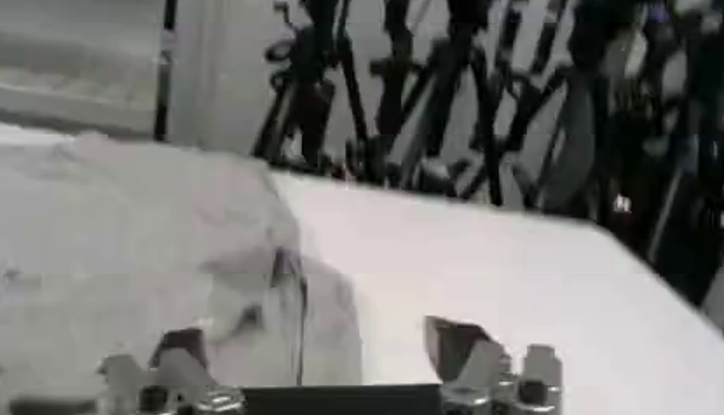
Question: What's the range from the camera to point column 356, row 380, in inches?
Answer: 11.5 inches

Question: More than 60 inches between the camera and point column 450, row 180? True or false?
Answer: False

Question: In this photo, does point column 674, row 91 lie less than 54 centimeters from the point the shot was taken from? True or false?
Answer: False

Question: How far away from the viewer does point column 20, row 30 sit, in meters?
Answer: 1.148 meters

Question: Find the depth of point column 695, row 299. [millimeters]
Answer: 1336 millimeters

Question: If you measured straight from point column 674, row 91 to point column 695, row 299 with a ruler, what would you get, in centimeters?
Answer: 46.0 centimeters

